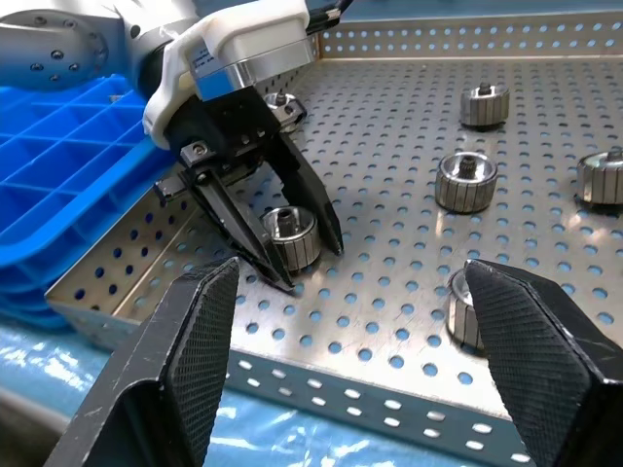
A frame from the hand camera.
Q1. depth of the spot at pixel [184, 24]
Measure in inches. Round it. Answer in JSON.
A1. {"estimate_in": 9}

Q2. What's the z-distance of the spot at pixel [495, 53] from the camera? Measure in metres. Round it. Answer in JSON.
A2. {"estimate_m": 0.40}

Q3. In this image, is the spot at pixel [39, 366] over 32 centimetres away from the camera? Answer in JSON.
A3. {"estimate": false}

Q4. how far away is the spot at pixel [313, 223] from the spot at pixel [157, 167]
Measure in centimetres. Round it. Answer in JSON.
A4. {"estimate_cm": 10}

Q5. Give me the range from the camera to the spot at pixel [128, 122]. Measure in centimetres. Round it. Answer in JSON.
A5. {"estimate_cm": 35}

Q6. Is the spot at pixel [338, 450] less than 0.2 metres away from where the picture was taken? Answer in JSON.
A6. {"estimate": true}

